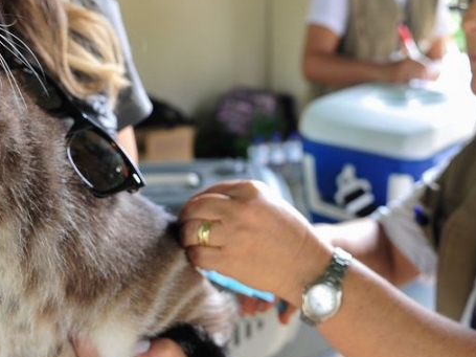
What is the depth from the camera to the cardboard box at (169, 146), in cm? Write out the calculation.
Edges: (139, 148), (194, 142)
Real size across the line of sight ≈ 29.3 cm
Size in pixels = √((194 − 139)² + (148 − 142)²) = 55 px
Focal length ≈ 600 px
Distance = focal length × real size ÷ size in pixels = 600 × 29.3 ÷ 55 = 319.6 cm
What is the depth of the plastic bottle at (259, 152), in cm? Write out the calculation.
Edges: (262, 140), (262, 167)
Real size across the line of sight ≈ 13.9 cm
Size in pixels = 167 − 140 = 27 px
Distance = focal length × real size ÷ size in pixels = 600 × 13.9 ÷ 27 = 308.9 cm
